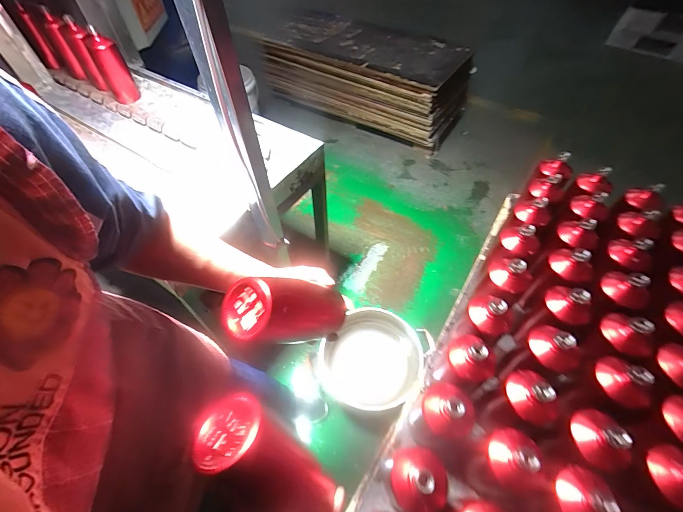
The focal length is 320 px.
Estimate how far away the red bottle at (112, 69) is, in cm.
103.0
